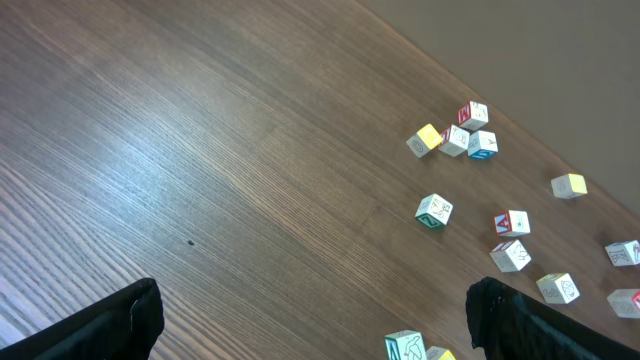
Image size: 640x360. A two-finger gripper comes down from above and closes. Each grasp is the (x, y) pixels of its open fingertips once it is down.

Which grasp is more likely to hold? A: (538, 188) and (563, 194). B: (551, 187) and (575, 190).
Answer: B

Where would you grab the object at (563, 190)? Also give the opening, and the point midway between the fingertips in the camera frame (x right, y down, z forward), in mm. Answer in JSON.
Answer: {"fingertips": [[545, 172], [581, 198]], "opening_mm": 72, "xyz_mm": [389, 8, 513]}

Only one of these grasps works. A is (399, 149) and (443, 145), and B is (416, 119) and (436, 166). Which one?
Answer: B

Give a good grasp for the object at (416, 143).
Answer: [[405, 122], [434, 167]]

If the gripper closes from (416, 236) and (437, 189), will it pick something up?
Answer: Yes

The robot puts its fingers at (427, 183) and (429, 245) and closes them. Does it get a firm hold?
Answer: Yes

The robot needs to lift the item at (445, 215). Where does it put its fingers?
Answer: [[413, 199], [445, 227]]

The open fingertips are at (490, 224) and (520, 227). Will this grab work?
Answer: Yes

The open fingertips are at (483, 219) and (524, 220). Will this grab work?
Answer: Yes

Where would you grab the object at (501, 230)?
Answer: [[507, 206], [516, 246]]

